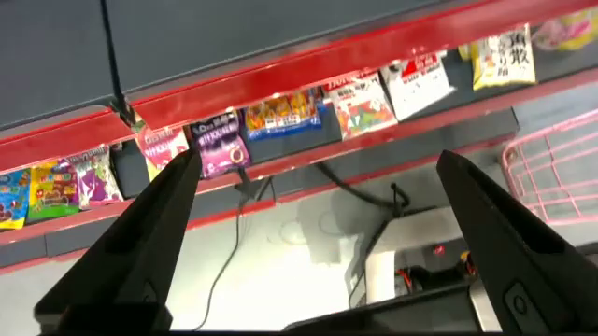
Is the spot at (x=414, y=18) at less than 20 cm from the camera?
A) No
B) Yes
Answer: A
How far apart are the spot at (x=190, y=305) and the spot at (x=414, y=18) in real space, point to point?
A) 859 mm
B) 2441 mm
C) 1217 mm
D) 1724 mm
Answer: C
